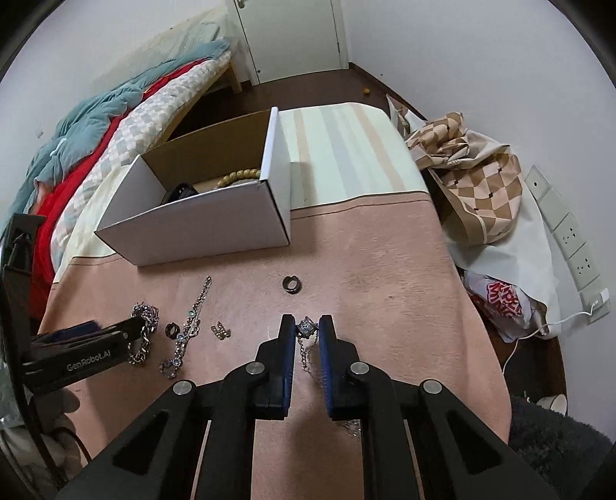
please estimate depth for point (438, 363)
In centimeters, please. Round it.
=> Estimated at 13 cm.
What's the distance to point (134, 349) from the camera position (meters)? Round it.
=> Maybe 0.17 m.
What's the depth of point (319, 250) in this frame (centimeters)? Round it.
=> 19 cm from the camera.
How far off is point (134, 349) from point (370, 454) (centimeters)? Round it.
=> The distance is about 22 cm.
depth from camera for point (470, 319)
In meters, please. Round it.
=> Looks like 0.15 m.
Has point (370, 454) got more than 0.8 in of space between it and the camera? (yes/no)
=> Yes
